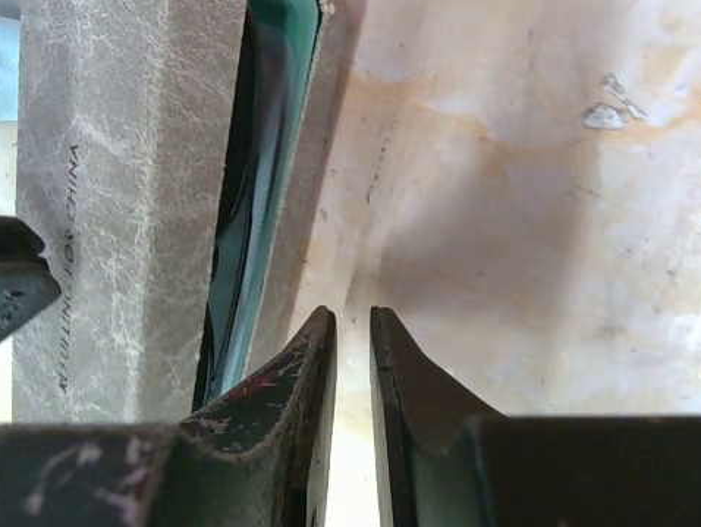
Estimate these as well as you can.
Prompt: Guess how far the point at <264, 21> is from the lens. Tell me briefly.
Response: The distance from the camera to the point at <264, 21> is 12.9 cm.

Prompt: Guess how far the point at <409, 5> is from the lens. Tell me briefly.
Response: The distance from the camera to the point at <409, 5> is 13.2 cm.

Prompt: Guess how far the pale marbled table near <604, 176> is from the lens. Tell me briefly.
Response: The distance from the camera to the pale marbled table near <604, 176> is 12.5 cm.

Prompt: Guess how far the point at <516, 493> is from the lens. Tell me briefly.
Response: The distance from the camera to the point at <516, 493> is 3.4 cm.

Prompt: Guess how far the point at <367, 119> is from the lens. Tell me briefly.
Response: The distance from the camera to the point at <367, 119> is 14.4 cm.

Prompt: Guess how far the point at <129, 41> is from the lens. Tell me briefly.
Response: The distance from the camera to the point at <129, 41> is 10.4 cm.

